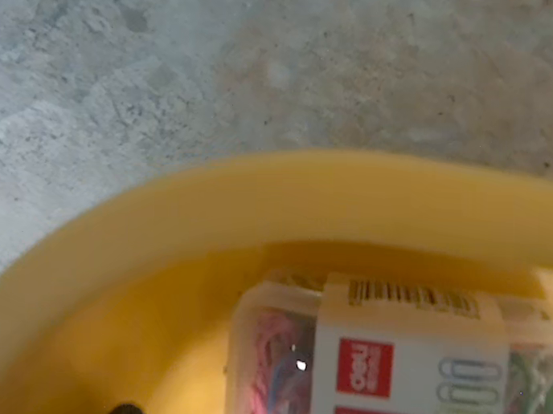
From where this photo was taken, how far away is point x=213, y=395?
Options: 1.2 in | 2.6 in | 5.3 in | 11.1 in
5.3 in
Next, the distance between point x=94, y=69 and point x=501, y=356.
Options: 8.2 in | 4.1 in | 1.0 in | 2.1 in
4.1 in
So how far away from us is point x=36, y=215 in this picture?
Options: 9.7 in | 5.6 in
5.6 in
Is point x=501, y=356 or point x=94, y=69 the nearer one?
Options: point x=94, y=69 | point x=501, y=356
point x=501, y=356
